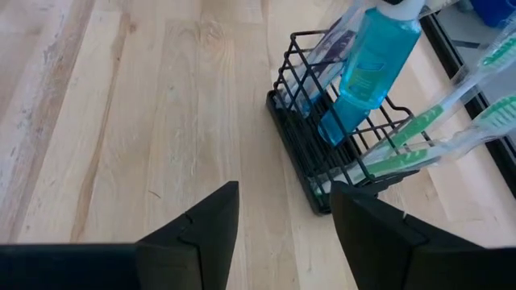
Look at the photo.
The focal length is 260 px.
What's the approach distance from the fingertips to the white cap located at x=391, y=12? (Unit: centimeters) It's 7.8 cm.
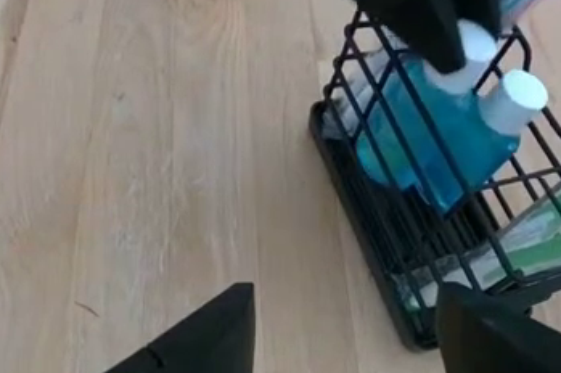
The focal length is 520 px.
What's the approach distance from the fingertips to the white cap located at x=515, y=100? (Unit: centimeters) It's 13.0 cm.
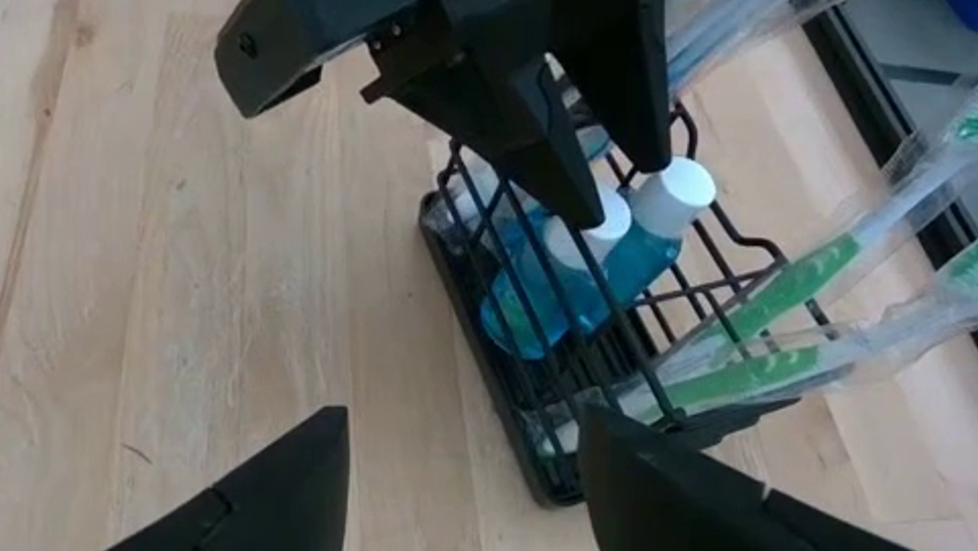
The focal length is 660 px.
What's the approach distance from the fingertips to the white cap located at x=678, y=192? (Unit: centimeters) It's 13.0 cm.
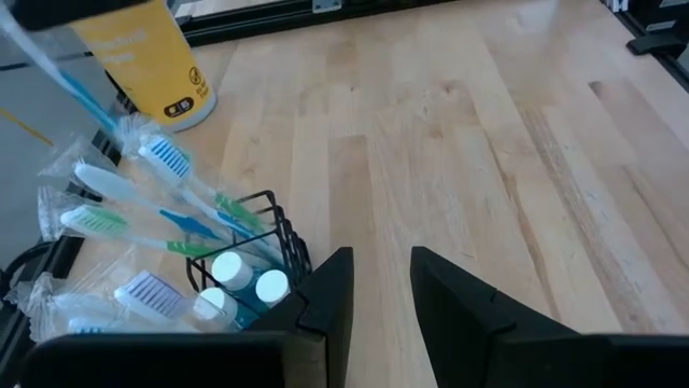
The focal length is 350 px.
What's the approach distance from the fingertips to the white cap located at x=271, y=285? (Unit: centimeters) It's 10.2 cm.
